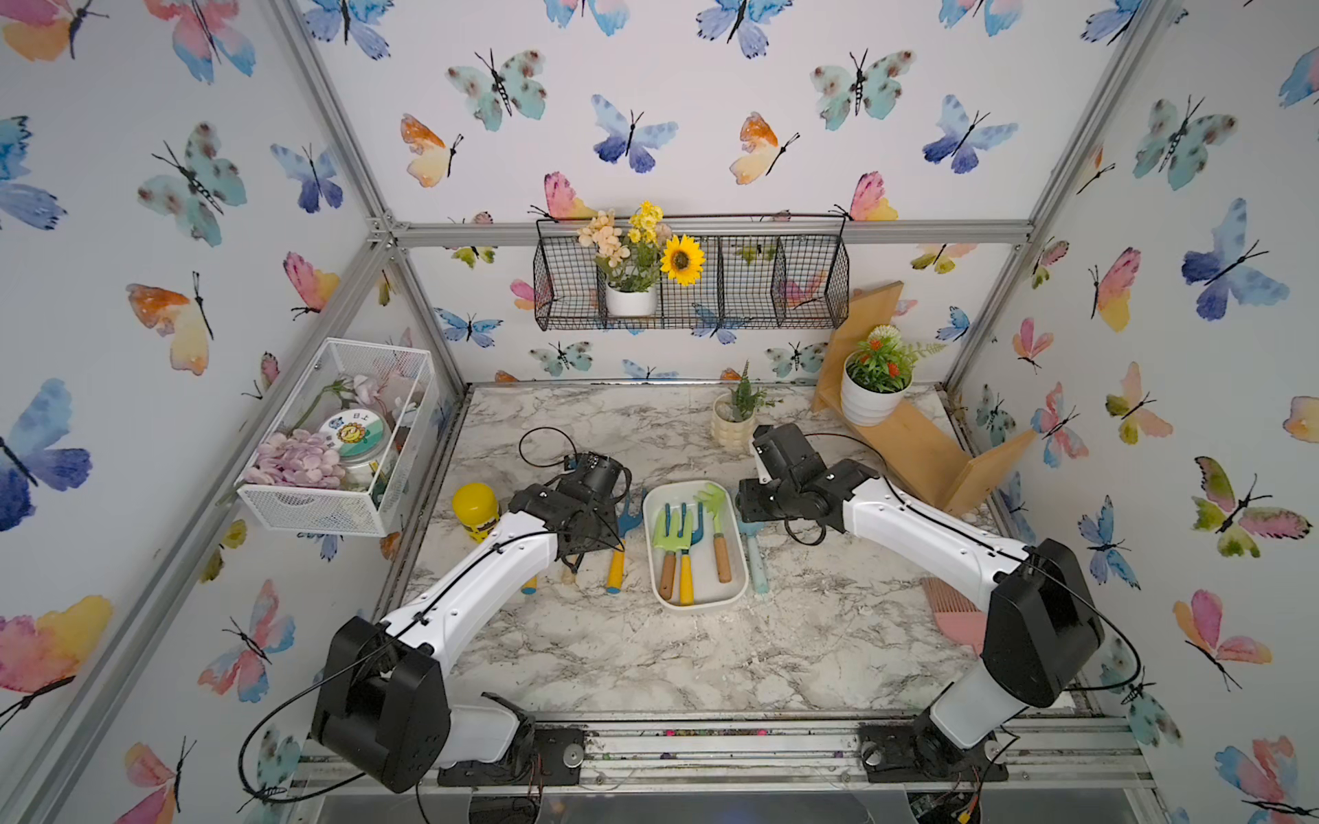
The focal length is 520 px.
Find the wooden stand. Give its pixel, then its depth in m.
(916, 445), 1.037 m
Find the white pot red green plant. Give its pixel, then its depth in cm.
(876, 373), 94.5 cm
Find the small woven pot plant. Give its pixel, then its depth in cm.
(733, 414), 104.4 cm
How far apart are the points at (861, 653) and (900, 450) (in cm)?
39.6
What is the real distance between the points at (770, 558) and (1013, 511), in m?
0.526
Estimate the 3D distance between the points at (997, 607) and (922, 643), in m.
0.476
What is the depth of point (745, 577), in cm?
86.4
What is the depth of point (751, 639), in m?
0.865
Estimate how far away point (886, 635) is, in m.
0.868
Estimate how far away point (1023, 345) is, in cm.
102.1
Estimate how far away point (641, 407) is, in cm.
119.4
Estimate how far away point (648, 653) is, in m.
0.849
